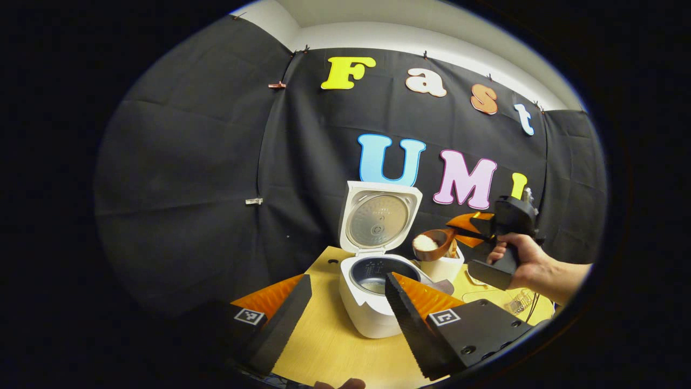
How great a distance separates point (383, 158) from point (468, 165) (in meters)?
0.459

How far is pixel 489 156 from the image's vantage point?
0.673 m

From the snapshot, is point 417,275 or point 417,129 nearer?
point 417,275

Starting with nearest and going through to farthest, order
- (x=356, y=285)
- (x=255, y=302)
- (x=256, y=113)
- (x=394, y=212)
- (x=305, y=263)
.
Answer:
(x=255, y=302) → (x=356, y=285) → (x=394, y=212) → (x=256, y=113) → (x=305, y=263)

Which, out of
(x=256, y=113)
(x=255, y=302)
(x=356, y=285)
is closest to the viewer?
(x=255, y=302)

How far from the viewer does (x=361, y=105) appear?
2.434 ft

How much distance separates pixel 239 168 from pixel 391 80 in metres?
0.922

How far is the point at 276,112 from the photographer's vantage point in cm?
77.4

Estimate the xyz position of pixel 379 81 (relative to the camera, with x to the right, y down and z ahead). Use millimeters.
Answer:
(177, -693, 699)

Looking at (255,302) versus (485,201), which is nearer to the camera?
(255,302)

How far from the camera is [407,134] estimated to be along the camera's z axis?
745 millimetres

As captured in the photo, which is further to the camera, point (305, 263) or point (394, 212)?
point (305, 263)

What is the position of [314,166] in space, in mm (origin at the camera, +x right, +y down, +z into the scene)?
(-154, -176, 821)

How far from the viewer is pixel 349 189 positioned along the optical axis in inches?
17.06

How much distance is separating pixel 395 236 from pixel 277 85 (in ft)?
3.386

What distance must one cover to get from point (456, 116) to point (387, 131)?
0.411 metres

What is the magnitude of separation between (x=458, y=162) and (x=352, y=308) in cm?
83.5

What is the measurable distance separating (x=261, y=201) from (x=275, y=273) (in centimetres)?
52.6

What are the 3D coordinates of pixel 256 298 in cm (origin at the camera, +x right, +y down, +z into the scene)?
(-6.2, 7.9, 8.9)

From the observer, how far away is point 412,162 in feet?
2.511

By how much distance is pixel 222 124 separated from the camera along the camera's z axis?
1.718ft

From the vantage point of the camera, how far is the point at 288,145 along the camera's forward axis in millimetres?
821

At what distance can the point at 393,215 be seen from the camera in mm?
506
